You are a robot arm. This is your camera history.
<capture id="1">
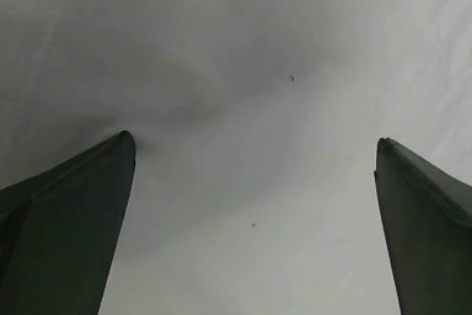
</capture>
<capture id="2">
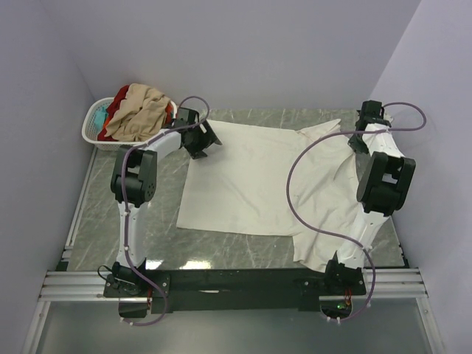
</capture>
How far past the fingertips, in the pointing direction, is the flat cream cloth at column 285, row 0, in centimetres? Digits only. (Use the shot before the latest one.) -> 4.6
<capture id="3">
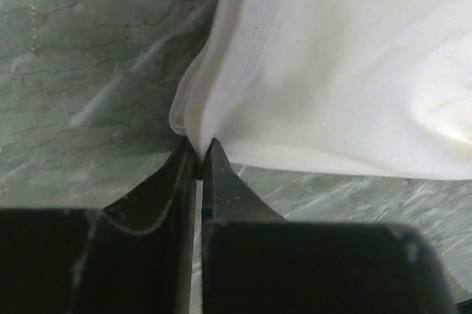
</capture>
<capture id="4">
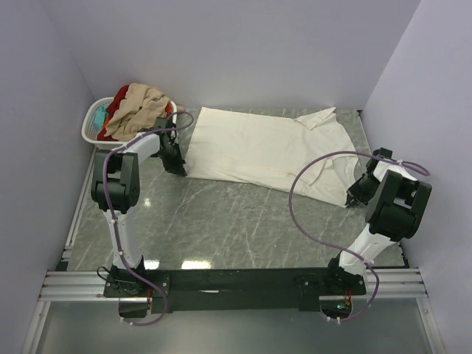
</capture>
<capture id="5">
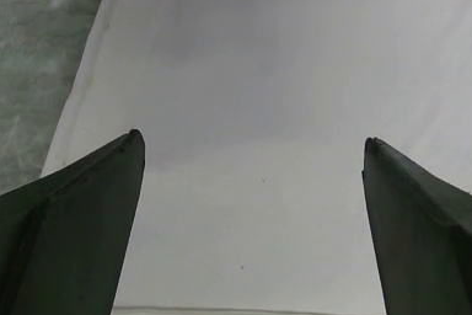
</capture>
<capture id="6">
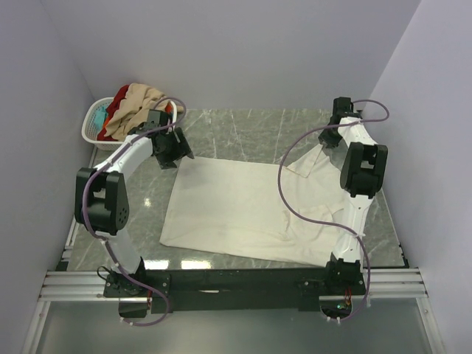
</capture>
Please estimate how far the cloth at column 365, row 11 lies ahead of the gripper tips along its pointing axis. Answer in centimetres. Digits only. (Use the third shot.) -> 3.2
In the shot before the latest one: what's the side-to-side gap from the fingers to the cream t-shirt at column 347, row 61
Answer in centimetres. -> right: 4.6
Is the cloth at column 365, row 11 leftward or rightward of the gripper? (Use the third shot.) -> right
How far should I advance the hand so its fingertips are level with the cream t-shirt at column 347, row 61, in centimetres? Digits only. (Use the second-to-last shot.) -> 9.6
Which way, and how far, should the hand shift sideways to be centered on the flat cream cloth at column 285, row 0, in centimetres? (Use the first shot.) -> right: 1.0
